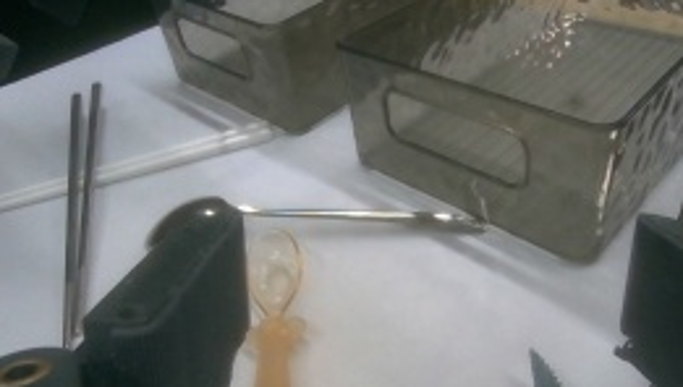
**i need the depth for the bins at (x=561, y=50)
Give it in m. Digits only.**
0.414

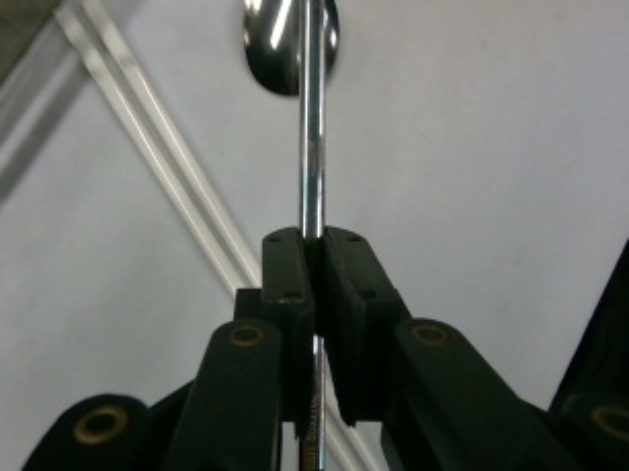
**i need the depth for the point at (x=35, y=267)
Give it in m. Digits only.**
0.150

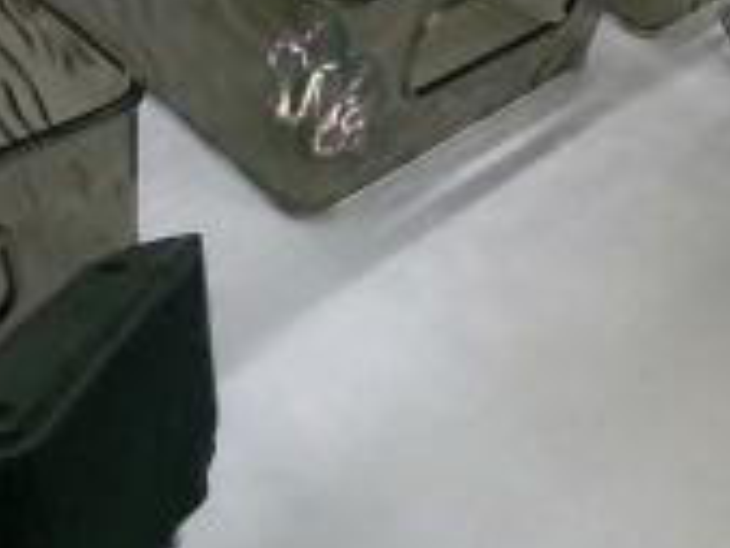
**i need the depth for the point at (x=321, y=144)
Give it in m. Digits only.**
0.255

